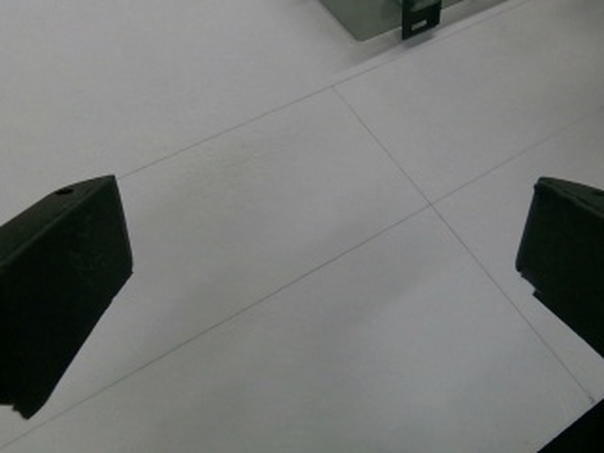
depth of the surface at <482, 214>: 20.7cm.
less depth (the surface at <80, 208> vs the surface at <352, 133>): The surface at <80, 208>.
camera-to-surface at <272, 206> distance: 20.5cm.
